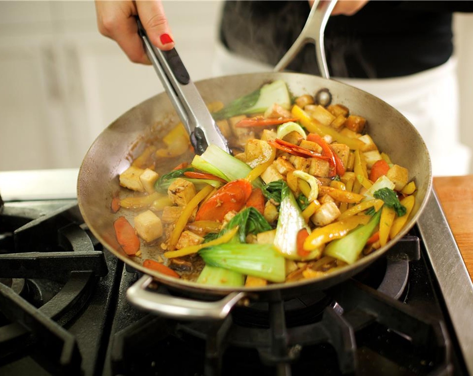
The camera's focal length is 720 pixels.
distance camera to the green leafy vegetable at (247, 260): 56.4 centimetres
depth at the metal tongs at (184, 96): 66.3 centimetres
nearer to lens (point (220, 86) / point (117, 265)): Point (117, 265)
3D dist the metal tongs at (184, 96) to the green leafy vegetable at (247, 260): 18.1 centimetres
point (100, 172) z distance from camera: 67.0 centimetres
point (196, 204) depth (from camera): 63.8 centimetres
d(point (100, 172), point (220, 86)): 15.9 centimetres
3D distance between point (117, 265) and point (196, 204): 8.7 centimetres
